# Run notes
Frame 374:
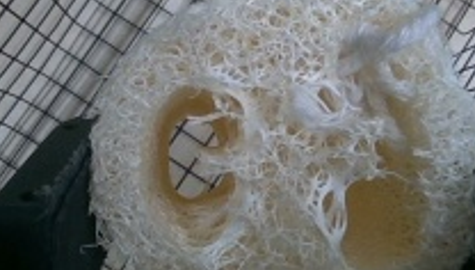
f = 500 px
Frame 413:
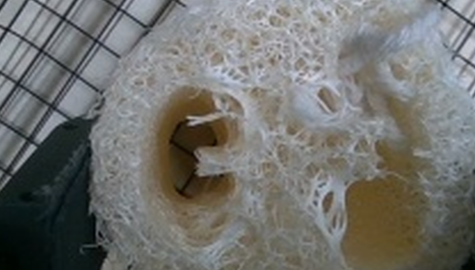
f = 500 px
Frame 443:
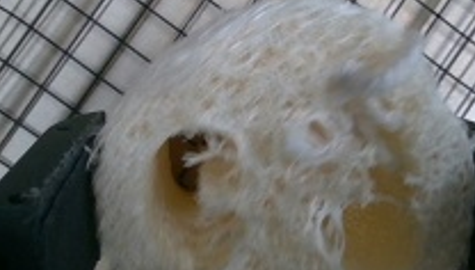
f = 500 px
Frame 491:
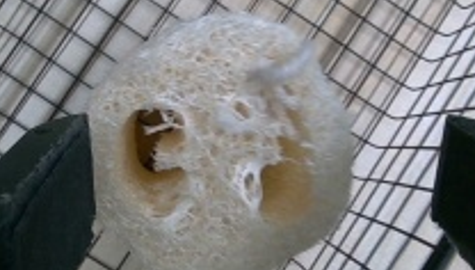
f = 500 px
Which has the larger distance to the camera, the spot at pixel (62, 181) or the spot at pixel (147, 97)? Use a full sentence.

Of the spot at pixel (62, 181) and the spot at pixel (147, 97), the camera is farther from the spot at pixel (147, 97).

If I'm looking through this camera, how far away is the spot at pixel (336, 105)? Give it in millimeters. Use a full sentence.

In camera coordinates, the spot at pixel (336, 105) has a depth of 104 mm.

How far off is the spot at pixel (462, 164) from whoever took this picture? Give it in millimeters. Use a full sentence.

The spot at pixel (462, 164) lies at roughly 92 mm from the camera.

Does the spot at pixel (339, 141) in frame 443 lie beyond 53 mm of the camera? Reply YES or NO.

YES

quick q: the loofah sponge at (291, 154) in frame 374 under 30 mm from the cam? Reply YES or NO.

NO

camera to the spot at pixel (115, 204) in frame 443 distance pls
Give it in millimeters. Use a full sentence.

Judging by eye, the spot at pixel (115, 204) in frame 443 is 82 mm from the camera.

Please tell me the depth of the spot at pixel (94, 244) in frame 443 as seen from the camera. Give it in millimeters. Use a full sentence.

The z-distance from the camera to the spot at pixel (94, 244) in frame 443 is 87 mm.

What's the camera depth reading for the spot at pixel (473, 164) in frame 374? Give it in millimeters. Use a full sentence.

In camera coordinates, the spot at pixel (473, 164) in frame 374 has a depth of 78 mm.

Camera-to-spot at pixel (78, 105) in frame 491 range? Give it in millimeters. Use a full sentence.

The depth of the spot at pixel (78, 105) in frame 491 is 182 mm.

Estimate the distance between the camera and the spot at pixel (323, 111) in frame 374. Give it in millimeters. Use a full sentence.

Relative to the camera, the spot at pixel (323, 111) in frame 374 sits at a depth of 76 mm.

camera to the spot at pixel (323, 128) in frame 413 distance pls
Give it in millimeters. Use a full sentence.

Measured from the camera, the spot at pixel (323, 128) in frame 413 is 75 mm away.

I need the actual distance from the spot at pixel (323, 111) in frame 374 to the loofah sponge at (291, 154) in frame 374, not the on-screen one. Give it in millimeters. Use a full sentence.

Measured point to point, the spot at pixel (323, 111) in frame 374 and the loofah sponge at (291, 154) in frame 374 are 8 mm apart.

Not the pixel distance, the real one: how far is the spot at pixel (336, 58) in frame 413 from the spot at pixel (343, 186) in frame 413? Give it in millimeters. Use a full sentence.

The spot at pixel (343, 186) in frame 413 lies at a distance from the spot at pixel (336, 58) in frame 413 of about 20 mm.

